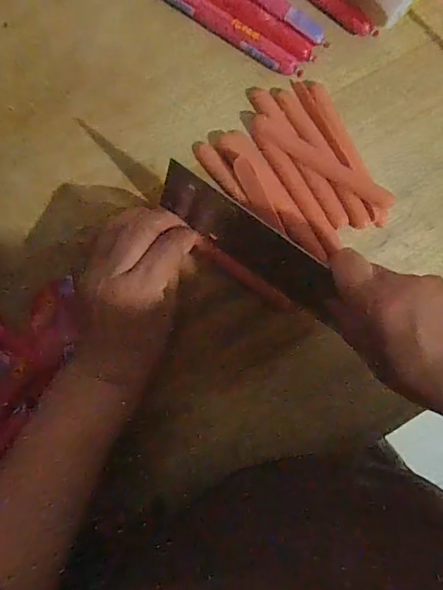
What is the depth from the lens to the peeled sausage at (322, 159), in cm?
36.0
